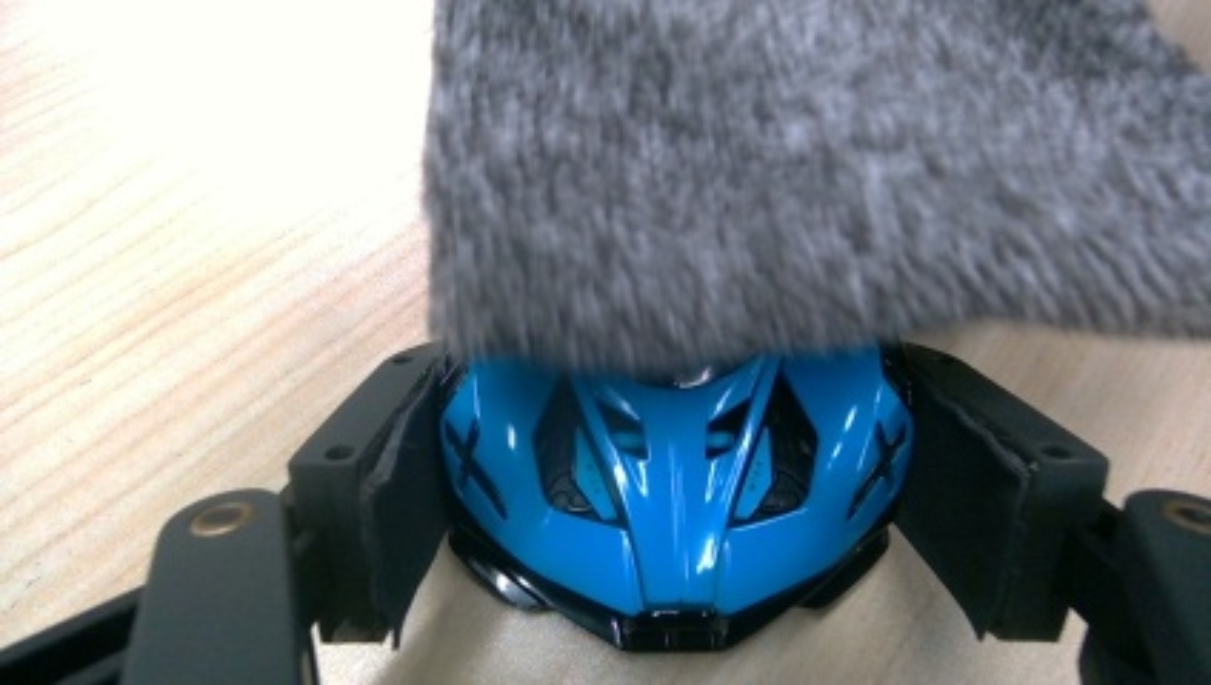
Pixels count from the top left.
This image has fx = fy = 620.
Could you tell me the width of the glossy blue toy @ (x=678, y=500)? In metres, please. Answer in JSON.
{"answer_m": 0.032}
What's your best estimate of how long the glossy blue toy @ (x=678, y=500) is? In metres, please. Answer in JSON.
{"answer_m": 0.055}
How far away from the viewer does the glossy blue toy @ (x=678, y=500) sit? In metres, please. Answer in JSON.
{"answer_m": 0.074}
